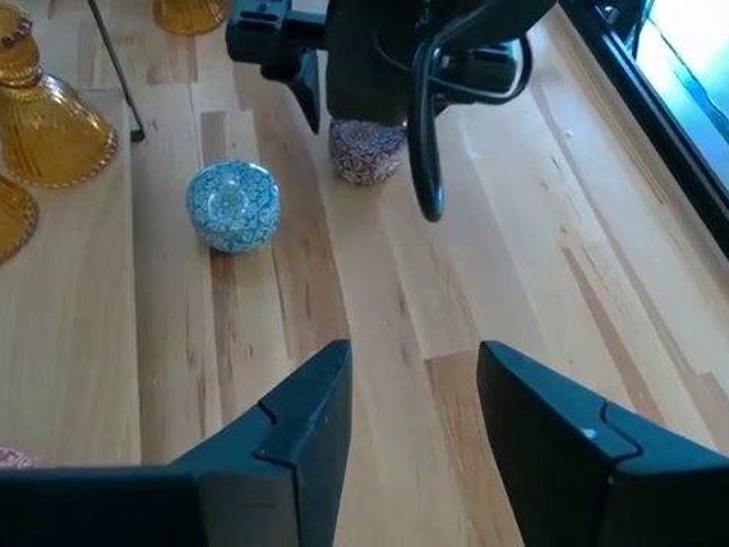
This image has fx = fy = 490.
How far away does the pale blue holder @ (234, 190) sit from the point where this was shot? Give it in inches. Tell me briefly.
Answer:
The depth of the pale blue holder @ (234, 190) is 13.1 in.
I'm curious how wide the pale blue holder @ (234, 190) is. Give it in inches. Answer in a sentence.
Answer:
The span of the pale blue holder @ (234, 190) from edge to edge is 2.4 in.
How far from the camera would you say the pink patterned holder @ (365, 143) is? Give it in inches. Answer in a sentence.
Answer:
The estimated depth of the pink patterned holder @ (365, 143) from the camera is 14.6 in.
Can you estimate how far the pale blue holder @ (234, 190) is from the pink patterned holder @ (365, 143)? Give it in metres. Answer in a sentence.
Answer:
The pink patterned holder @ (365, 143) and the pale blue holder @ (234, 190) sit about 0.104 m from each other.
